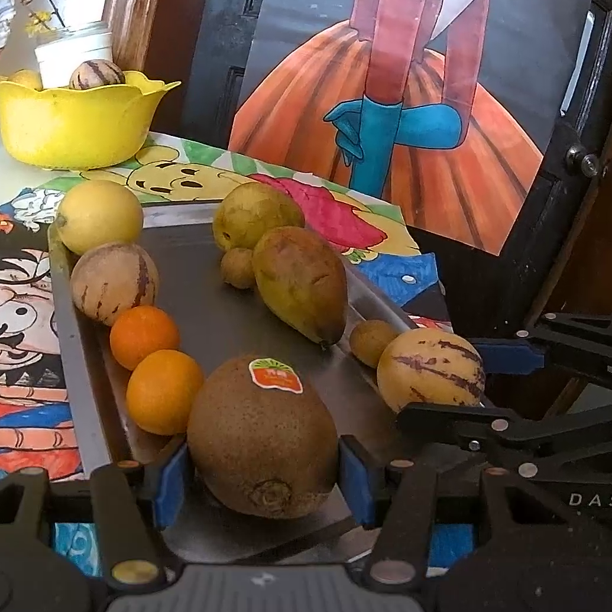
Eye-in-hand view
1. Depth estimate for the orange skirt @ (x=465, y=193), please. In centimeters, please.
about 75.4cm
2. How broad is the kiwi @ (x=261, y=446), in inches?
about 1.9in
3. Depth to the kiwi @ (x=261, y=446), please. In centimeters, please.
about 12.6cm
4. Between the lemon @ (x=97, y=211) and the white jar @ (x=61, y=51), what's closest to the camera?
the lemon
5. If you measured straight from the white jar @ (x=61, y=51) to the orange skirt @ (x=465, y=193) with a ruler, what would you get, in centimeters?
about 72.6cm
